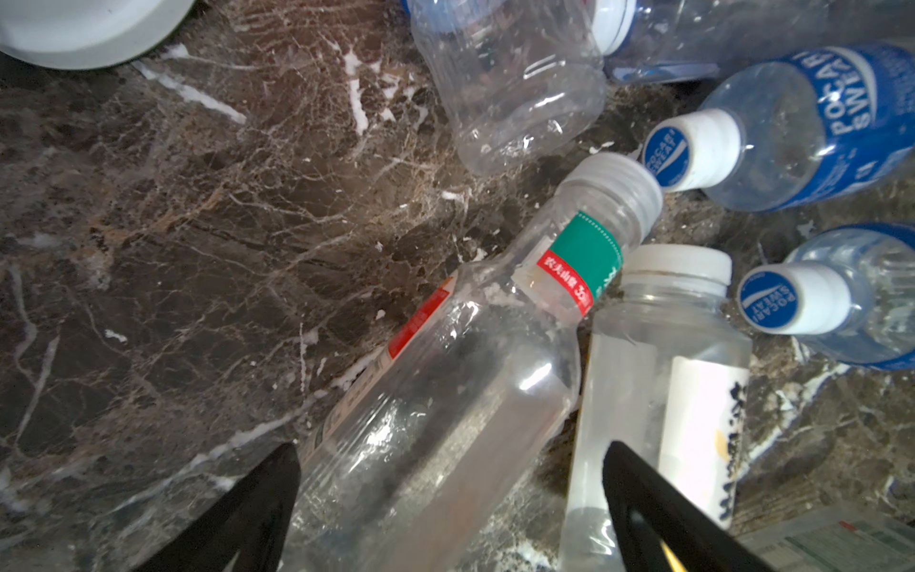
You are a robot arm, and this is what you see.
TCP lateral offset to the blue-labelled bottle seen at (805, 299) - right by 151 millimetres
the blue-labelled bottle seen at (805, 299) along-axis distance ahead of gripper - 53 millimetres
